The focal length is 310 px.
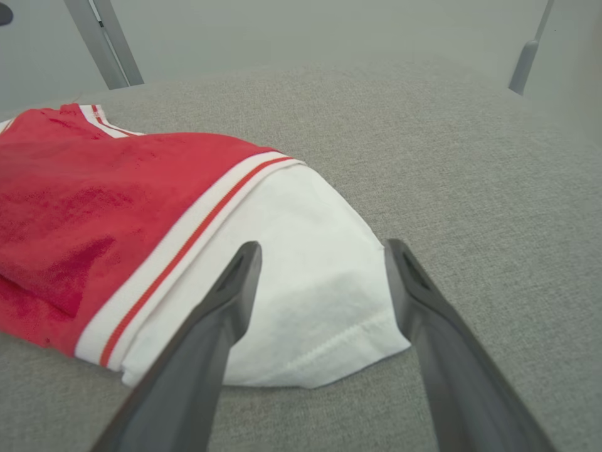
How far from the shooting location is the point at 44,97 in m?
0.640

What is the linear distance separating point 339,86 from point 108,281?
0.275 meters

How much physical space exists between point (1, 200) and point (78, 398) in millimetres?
92

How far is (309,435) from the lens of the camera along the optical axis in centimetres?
12.2

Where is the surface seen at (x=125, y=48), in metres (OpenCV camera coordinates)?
(-0.355, -0.359, 0.620)

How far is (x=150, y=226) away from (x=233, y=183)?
45 mm

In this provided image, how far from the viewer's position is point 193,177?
166 millimetres

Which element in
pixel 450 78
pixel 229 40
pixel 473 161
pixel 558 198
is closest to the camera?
pixel 558 198

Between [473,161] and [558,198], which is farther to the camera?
[473,161]

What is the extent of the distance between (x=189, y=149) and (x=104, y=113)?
0.619ft

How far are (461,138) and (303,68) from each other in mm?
210

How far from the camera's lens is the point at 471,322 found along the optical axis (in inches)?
5.65

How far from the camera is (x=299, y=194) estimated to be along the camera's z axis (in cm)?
16.6

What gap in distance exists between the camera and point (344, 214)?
0.165m

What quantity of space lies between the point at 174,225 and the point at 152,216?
12 mm

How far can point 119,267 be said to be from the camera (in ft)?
0.448

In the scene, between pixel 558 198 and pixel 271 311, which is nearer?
pixel 271 311

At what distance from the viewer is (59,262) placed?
133mm

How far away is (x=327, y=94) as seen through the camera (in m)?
0.302

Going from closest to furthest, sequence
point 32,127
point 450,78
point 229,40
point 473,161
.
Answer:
1. point 473,161
2. point 32,127
3. point 450,78
4. point 229,40

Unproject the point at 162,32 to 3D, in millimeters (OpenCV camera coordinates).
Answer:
(-277, -388, 615)

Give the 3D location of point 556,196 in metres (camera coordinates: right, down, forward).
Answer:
(0.166, -0.019, 0.193)

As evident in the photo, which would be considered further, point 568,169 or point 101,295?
point 568,169
